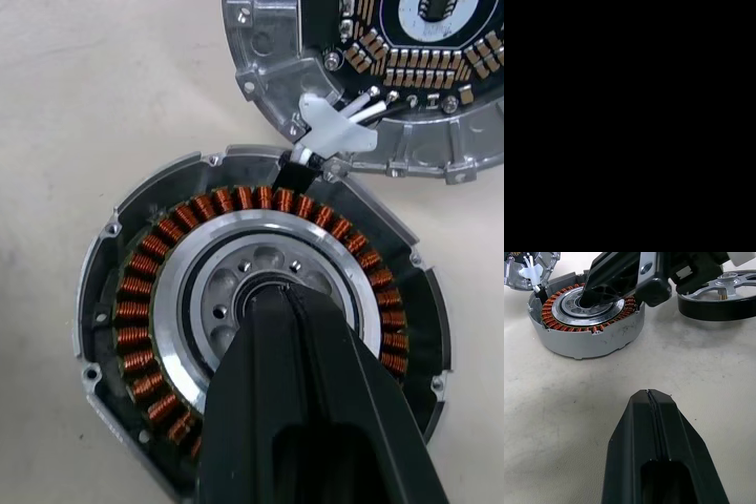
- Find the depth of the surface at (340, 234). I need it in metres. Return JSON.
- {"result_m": 0.123}
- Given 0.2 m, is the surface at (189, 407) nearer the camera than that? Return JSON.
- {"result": true}
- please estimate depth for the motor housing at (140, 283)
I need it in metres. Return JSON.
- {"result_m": 0.101}
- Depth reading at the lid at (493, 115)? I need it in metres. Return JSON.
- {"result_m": 0.105}
